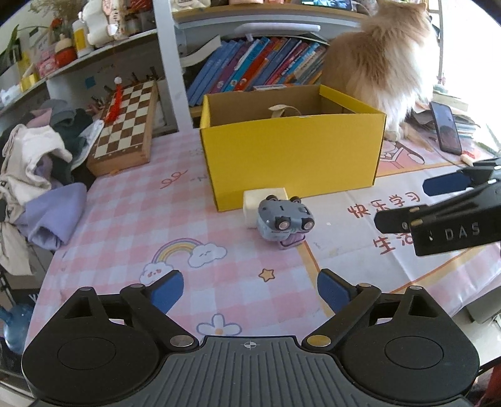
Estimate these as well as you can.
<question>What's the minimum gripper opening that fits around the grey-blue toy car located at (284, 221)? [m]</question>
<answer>0.059</answer>
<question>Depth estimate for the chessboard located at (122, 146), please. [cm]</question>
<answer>42.4</answer>
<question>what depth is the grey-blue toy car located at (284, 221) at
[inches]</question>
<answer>8.8</answer>
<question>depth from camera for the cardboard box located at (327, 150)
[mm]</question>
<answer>273</answer>
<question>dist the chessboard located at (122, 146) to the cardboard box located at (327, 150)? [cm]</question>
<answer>40.3</answer>
